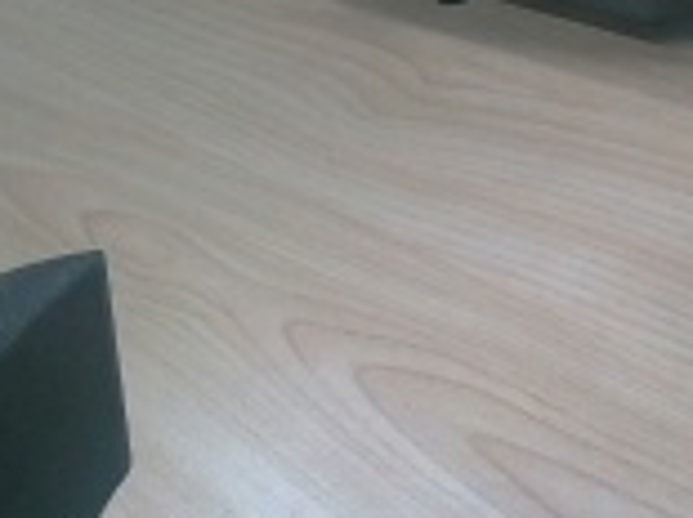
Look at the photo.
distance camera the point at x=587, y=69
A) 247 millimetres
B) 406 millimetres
B) 406 millimetres
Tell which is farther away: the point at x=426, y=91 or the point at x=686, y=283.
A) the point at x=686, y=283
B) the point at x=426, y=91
B) the point at x=426, y=91
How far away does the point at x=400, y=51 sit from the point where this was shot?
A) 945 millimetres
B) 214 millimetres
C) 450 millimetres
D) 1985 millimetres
C) 450 millimetres
